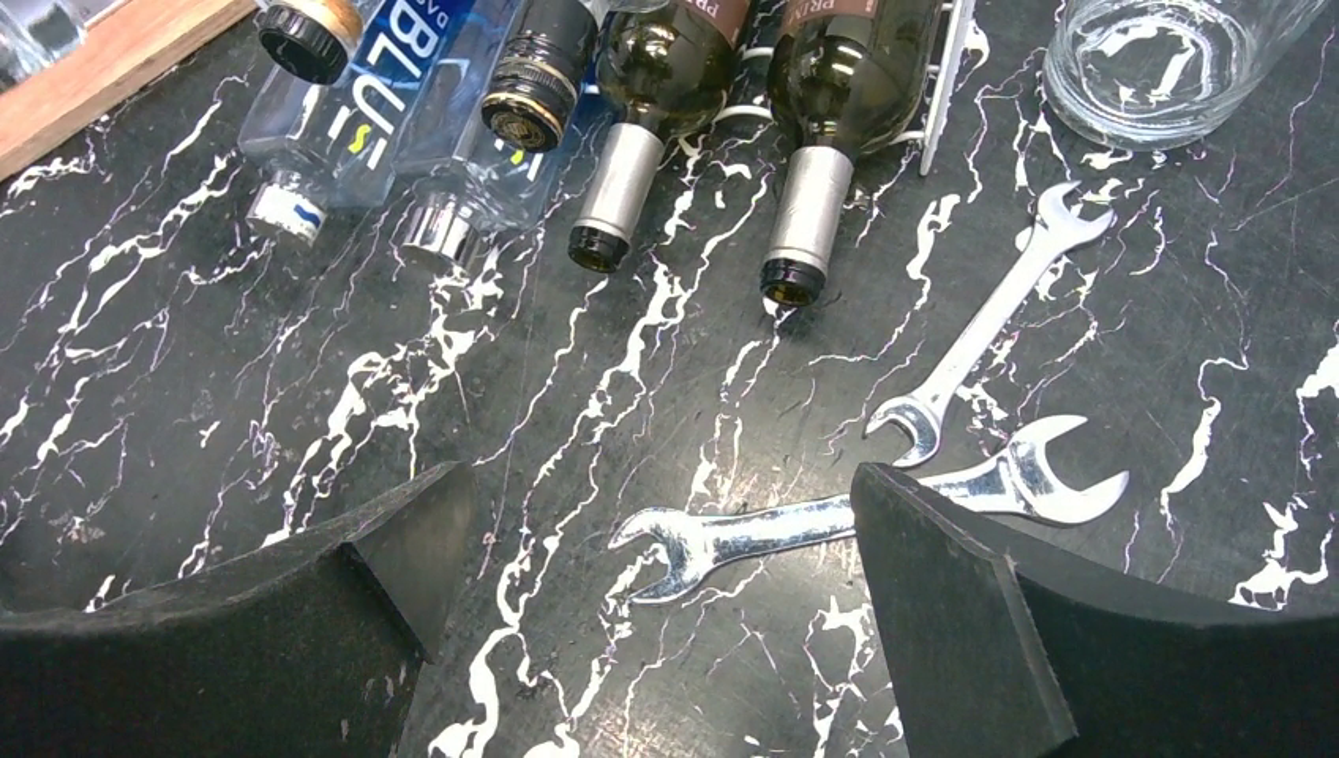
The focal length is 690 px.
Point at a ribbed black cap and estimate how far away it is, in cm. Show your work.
Pixel: (793, 280)
Endpoints: (762, 276), (820, 290)
Size in pixels = √((820 - 762)² + (290 - 276)²) = 60 px
Real size ≈ 2.6 cm
Depth = focal length × real size / size in pixels = 690 × 2.6 / 60 = 29.9 cm
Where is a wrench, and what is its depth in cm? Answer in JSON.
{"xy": [1061, 229], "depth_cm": 33.5}
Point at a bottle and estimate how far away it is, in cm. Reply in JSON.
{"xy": [848, 70], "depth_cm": 30.8}
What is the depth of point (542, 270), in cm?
37.8
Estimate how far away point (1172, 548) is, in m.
0.28
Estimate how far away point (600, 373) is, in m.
0.35
